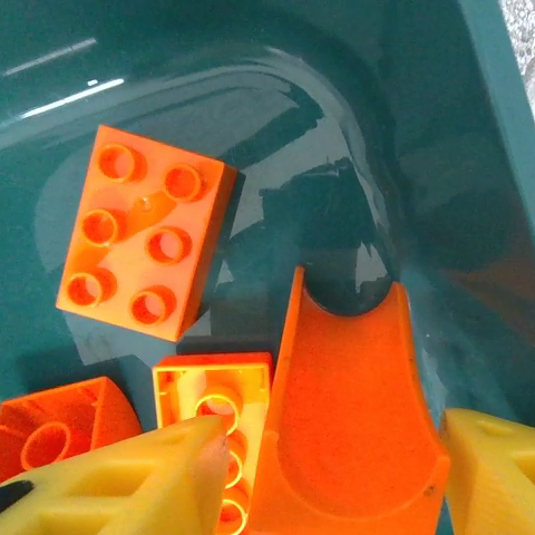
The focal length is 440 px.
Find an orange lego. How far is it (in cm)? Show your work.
Location: (154, 197)
Edge pixels: (118, 324), (168, 146)
Apparent size = sqrt((168 - 118)^2 + (324 - 146)^2) = 185 px
Actual size: about 4.7 cm
Distance from the camera = focal length * actual size / apparent size = 440 * 4.7 / 185 = 11.2 cm
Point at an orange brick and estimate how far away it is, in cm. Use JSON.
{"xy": [50, 426], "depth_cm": 11.7}
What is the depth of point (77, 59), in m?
0.10
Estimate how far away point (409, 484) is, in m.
0.07
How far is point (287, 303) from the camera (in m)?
0.13
